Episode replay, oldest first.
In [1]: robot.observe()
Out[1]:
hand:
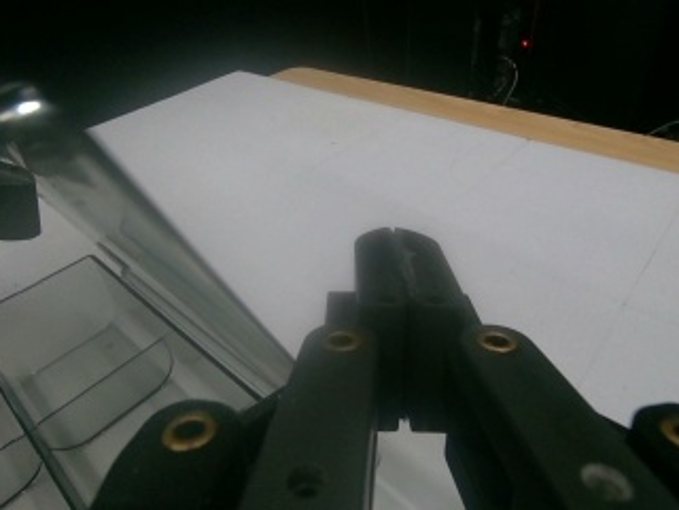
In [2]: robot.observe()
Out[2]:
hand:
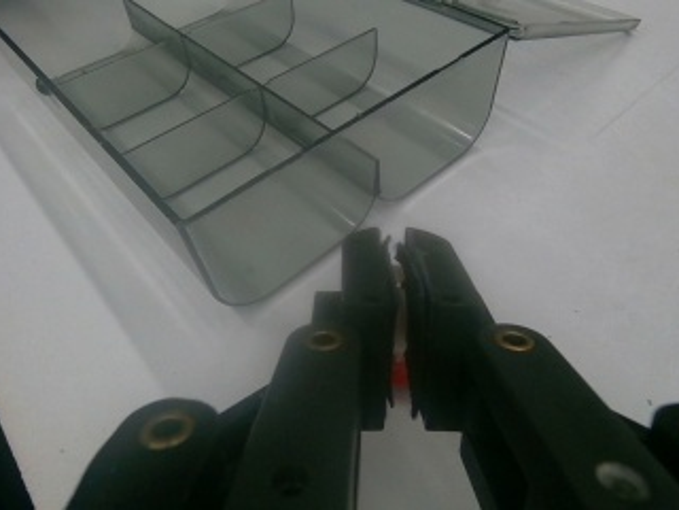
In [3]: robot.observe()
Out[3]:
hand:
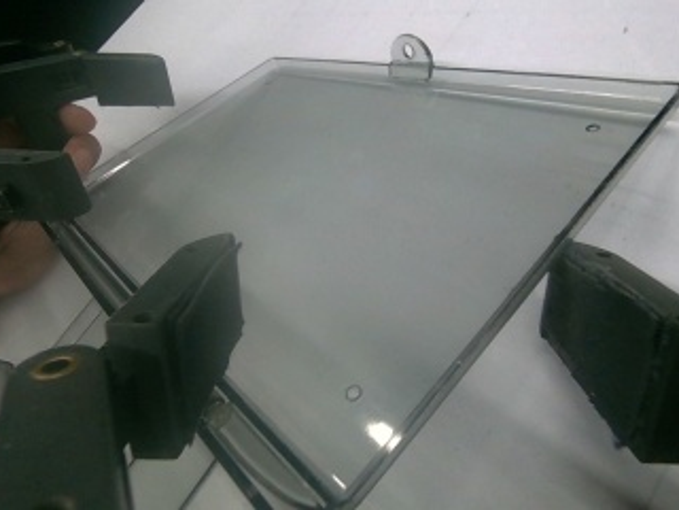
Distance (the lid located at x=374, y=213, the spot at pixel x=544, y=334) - 6.3 cm
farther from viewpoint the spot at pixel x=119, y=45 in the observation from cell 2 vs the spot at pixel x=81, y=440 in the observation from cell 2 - the spot at pixel x=119, y=45 in the observation from cell 2
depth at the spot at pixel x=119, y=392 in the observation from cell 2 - 12.6 cm
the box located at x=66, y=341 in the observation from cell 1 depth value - 24.6 cm
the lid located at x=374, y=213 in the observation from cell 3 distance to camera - 14.5 cm
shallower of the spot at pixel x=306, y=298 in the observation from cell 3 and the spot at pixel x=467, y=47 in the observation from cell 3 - the spot at pixel x=306, y=298 in the observation from cell 3
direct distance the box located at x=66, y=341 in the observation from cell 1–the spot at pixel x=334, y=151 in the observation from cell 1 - 24.2 cm
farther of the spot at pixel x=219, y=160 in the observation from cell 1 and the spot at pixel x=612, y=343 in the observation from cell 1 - the spot at pixel x=219, y=160 in the observation from cell 1
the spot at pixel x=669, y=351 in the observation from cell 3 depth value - 6.1 cm
